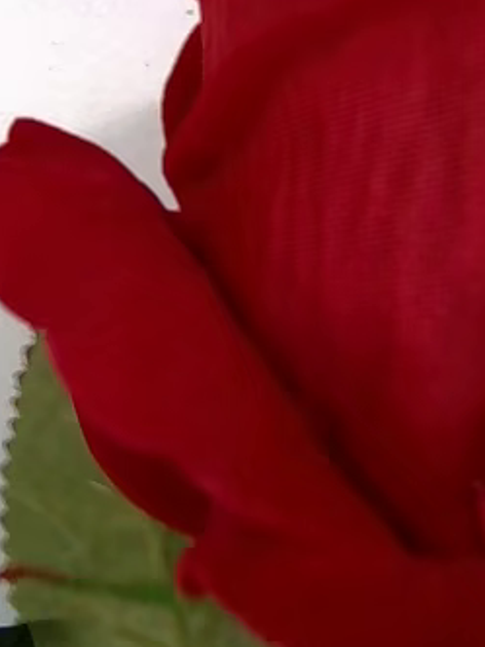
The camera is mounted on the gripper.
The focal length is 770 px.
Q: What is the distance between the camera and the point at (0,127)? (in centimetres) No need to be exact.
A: Its depth is about 11 centimetres.
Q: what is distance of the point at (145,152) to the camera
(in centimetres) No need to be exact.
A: Approximately 11 centimetres.
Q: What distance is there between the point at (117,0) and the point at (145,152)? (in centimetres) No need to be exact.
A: Looks like 2 centimetres.
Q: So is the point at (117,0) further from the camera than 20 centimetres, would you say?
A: No
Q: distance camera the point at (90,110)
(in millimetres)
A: About 106 millimetres.
